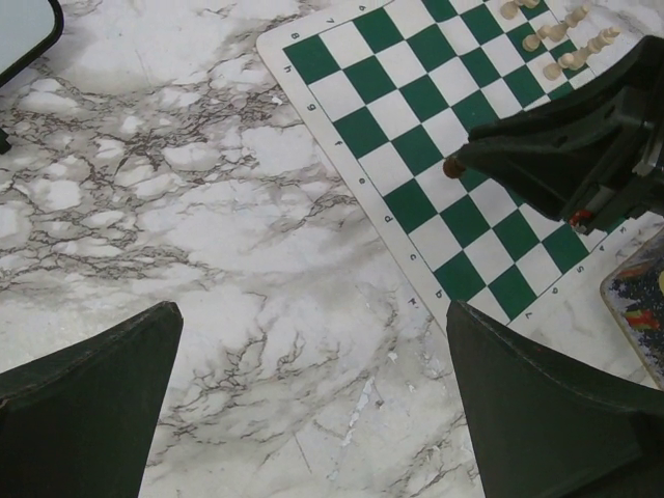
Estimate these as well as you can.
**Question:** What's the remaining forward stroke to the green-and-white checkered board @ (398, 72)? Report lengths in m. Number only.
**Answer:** 0.301

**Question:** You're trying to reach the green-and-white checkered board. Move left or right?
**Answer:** right

